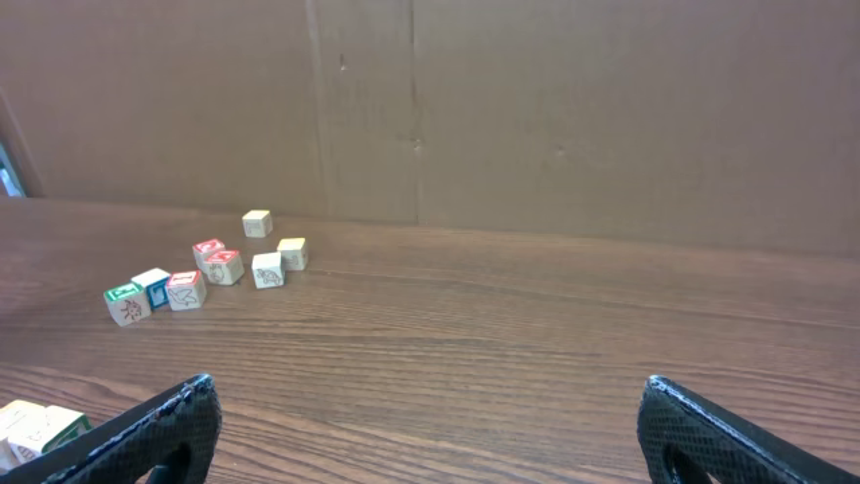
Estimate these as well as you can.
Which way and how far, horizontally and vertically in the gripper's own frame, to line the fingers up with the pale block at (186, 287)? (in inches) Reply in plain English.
The sideways and vertical offset from the gripper's axis to the pale block at (186, 287) is 10.0 in left and 6.4 in down.
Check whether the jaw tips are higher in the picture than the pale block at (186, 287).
No.
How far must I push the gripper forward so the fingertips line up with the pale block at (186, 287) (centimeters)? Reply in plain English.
Measured along the approach axis, the fingertips are short of the pale block at (186, 287) by 31.9 cm.
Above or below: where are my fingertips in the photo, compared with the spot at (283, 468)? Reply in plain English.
The fingertips appear above the spot at (283, 468) in the photo.
